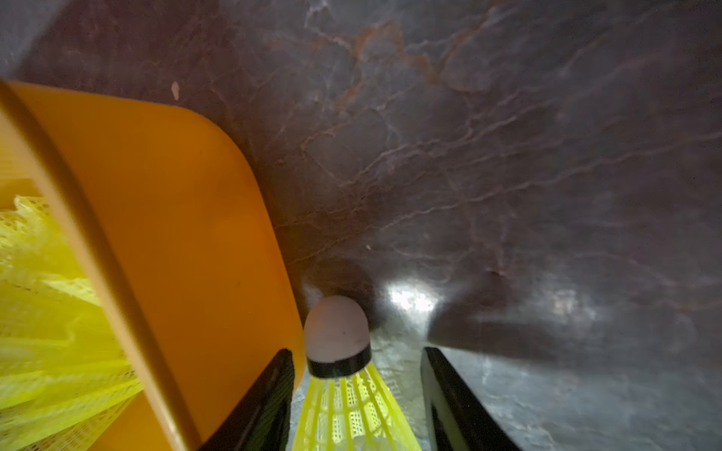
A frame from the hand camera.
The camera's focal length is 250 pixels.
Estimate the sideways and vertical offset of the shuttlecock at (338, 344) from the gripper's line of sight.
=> 0.7 centimeters left and 0.9 centimeters up should do it.
